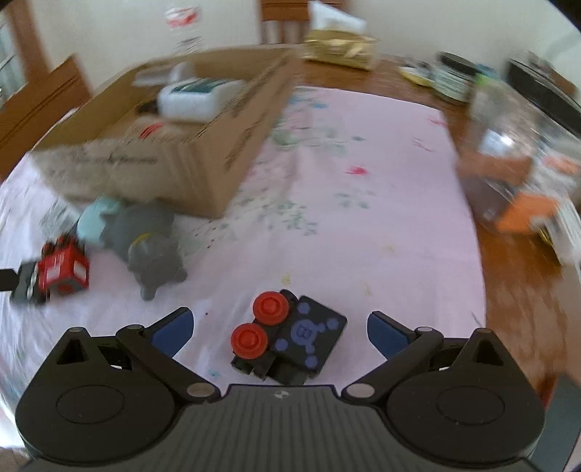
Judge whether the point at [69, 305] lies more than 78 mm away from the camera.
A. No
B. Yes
B.
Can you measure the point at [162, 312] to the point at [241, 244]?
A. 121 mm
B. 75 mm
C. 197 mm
B.
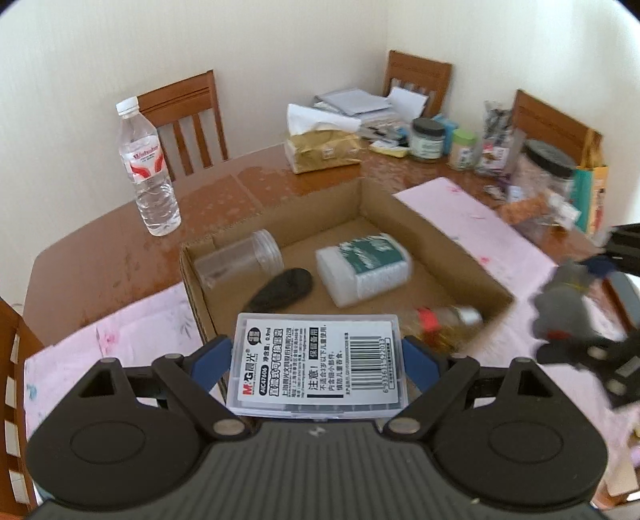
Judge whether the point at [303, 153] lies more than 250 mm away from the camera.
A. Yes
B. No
A.
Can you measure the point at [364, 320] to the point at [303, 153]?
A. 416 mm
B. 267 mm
A.
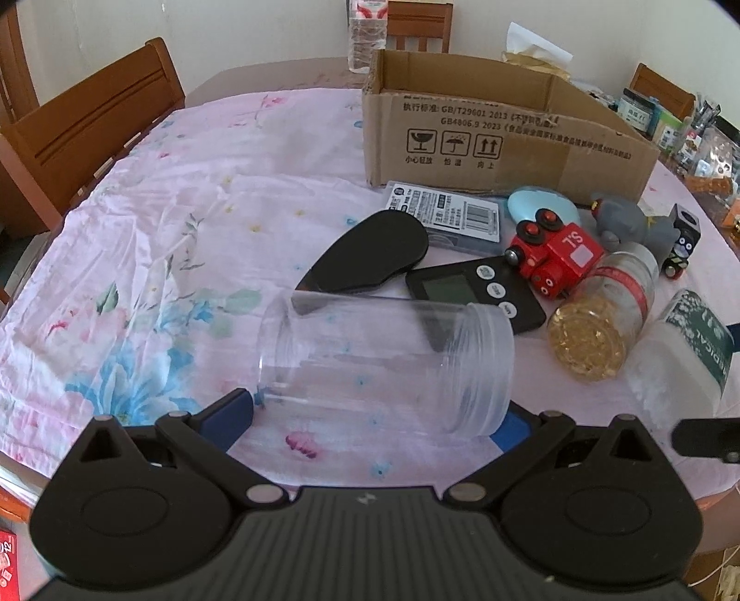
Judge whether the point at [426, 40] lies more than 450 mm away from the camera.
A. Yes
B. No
A.
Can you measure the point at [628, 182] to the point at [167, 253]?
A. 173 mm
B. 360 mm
B.
